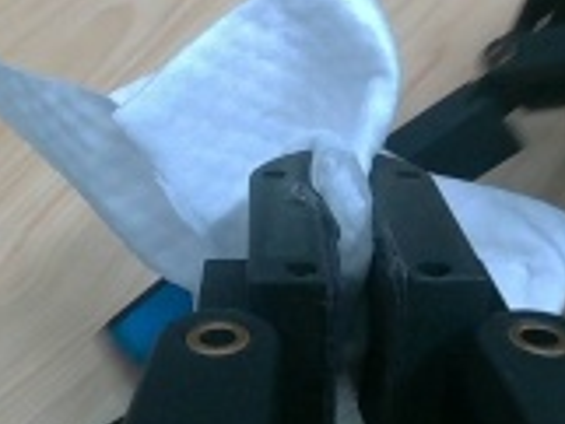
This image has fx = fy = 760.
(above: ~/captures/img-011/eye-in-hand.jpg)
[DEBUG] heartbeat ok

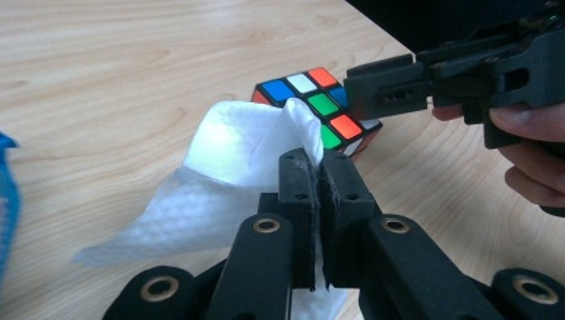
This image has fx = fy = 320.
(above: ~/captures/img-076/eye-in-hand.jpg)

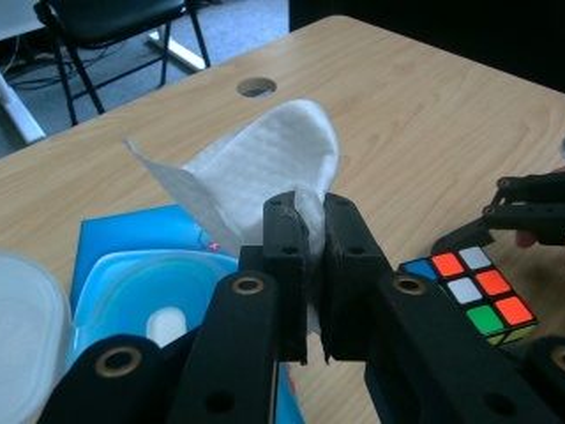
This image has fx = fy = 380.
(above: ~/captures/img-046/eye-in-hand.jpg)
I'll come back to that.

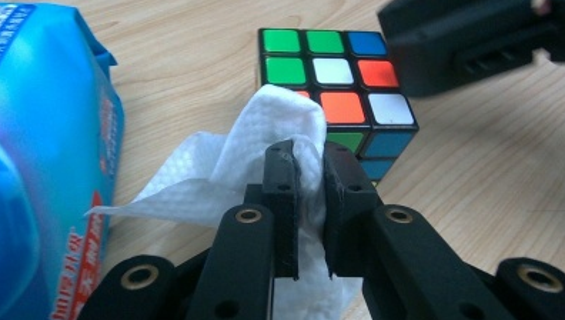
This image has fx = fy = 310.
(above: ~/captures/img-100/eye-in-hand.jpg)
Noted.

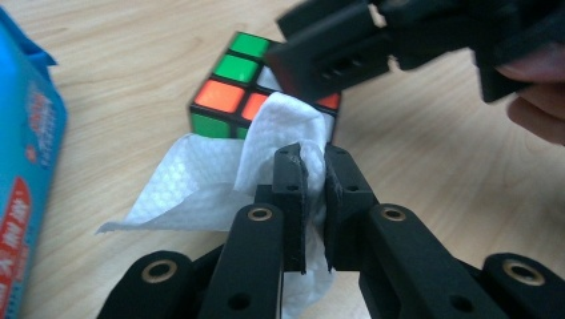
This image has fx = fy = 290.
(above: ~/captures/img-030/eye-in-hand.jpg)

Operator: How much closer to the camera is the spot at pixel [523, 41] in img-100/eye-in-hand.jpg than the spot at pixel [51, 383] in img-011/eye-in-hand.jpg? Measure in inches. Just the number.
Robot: 3.2
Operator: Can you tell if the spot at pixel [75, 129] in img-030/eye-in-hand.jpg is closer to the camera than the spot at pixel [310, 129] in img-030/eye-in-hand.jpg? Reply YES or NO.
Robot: NO
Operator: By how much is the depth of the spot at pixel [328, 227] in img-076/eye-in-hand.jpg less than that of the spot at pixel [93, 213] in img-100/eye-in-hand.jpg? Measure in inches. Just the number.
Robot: 1.0
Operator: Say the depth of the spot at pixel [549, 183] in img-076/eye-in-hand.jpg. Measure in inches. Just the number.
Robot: 6.5
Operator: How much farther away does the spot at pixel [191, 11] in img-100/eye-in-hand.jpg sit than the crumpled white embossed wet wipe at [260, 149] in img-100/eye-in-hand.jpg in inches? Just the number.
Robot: 5.4
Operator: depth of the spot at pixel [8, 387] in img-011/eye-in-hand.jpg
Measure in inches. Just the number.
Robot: 7.1
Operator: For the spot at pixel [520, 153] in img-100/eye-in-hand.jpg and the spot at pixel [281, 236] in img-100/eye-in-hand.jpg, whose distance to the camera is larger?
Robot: spot at pixel [520, 153] in img-100/eye-in-hand.jpg
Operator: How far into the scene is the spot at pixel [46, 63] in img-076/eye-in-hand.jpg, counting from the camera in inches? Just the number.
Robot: 8.2
